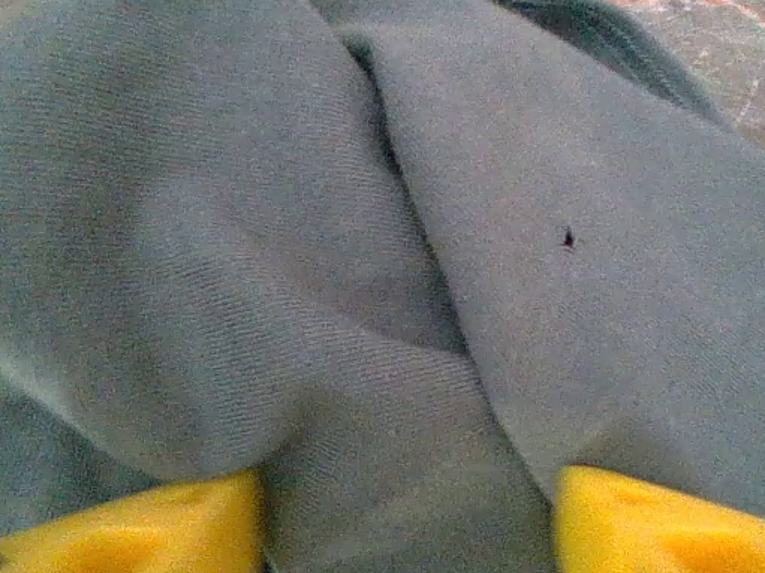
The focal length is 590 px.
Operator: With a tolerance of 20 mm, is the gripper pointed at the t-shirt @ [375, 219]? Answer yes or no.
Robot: No
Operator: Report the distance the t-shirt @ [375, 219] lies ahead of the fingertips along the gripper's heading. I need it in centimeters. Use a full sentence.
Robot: The forward distance from the fingertips along the gripper's axis to the t-shirt @ [375, 219] is 1.9 cm.
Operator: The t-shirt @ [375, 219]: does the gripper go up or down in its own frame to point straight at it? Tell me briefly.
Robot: It's up.
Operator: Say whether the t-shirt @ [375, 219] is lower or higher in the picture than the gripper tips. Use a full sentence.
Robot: In the picture, the t-shirt @ [375, 219] appears higher than the gripper tips.
